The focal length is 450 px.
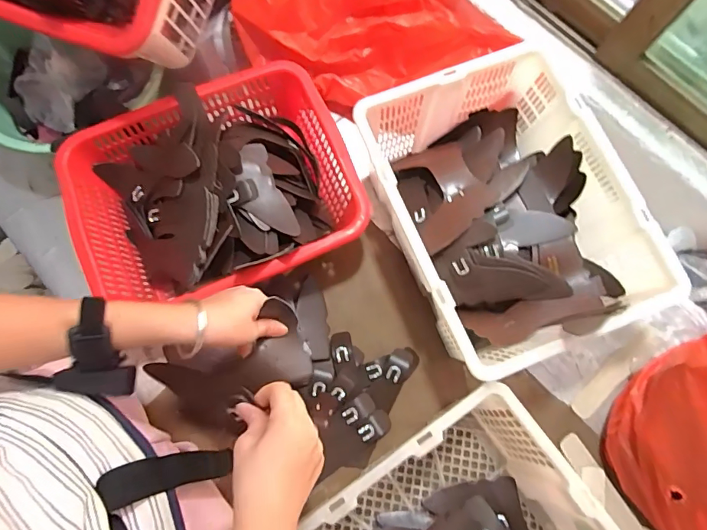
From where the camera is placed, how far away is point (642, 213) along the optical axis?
22.63 inches

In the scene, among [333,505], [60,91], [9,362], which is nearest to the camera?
[9,362]

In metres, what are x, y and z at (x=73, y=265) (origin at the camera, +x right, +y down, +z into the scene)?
(-0.462, 0.001, 0.731)

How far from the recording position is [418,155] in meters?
0.738

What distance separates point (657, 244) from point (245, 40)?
0.654 meters

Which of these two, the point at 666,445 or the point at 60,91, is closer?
the point at 666,445

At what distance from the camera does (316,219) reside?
2.342 ft

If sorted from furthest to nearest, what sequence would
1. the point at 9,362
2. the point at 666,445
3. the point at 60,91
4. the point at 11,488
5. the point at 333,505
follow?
the point at 60,91 > the point at 666,445 > the point at 333,505 > the point at 9,362 > the point at 11,488

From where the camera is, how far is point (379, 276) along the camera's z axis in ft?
2.377

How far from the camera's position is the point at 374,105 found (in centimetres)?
60.2

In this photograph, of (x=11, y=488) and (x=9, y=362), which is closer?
(x=11, y=488)

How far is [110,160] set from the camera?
2.257 ft

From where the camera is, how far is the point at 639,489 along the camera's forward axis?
2.033ft

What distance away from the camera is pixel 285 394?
1.358ft

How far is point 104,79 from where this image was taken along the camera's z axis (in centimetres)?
70.7

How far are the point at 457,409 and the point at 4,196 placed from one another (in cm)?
79.1

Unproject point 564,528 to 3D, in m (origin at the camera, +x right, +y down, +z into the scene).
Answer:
(0.277, 0.348, 0.613)

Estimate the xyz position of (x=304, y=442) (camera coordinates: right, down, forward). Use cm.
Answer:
(-4.3, 15.3, 39.0)

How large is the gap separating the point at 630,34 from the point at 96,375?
2.572 ft

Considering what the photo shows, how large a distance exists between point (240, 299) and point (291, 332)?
7.9 centimetres

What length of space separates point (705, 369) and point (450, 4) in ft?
2.061

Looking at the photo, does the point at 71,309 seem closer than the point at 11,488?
No

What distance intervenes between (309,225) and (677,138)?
1.815 ft
